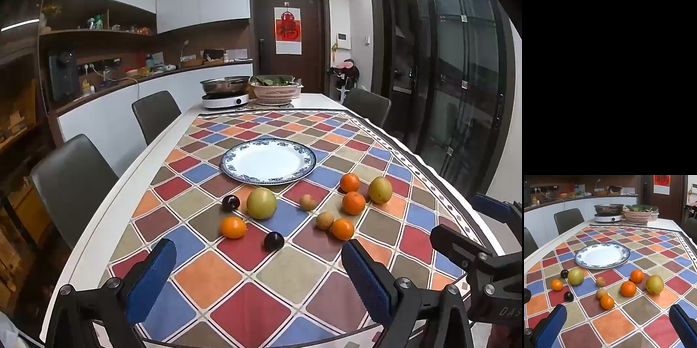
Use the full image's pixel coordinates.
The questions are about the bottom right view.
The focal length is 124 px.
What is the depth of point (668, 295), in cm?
31.2
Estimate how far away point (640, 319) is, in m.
0.25
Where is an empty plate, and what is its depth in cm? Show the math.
Position in the image: (603, 255)
Edge pixels: (574, 259), (630, 252)
Size in the image = √((630 - 574)² + (259 - 252)²) = 56 px
Real size ≈ 22.0 cm
Depth = focal length · real size / size in the image = 124 · 22.0 / 56 = 48.7 cm
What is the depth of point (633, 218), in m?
0.92
